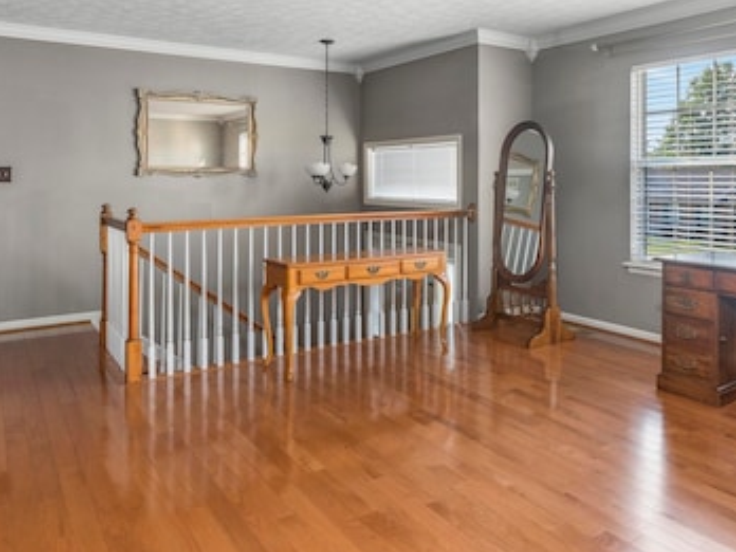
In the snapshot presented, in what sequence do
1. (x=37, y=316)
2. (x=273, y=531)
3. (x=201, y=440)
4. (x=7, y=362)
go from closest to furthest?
(x=273, y=531)
(x=201, y=440)
(x=7, y=362)
(x=37, y=316)

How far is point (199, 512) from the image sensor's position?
270 centimetres

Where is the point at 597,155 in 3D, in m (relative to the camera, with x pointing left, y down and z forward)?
(-1.87, -0.98, 5.21)

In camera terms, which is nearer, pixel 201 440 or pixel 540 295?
pixel 201 440

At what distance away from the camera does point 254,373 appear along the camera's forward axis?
4.49 m

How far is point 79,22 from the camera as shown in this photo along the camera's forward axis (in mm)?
5430

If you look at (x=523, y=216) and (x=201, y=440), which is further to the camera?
(x=523, y=216)

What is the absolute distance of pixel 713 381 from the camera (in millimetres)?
3665

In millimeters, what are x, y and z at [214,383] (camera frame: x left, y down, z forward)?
(920, 644, 4280)

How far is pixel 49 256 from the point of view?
6.01 m

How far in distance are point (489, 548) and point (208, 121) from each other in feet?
17.1

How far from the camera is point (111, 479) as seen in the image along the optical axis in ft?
9.93

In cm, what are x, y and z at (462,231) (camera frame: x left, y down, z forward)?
(-84, -40, 581)

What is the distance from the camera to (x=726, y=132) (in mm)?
4347

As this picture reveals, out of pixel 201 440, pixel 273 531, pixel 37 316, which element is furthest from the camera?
pixel 37 316

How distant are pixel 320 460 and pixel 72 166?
13.5ft

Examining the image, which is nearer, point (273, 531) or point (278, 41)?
point (273, 531)

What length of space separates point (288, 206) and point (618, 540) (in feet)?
17.5

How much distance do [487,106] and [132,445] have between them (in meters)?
3.80

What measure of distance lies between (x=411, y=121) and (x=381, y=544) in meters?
4.73

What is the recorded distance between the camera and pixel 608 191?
17.0ft

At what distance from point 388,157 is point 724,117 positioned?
3.48 meters

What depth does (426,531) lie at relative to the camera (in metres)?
2.49
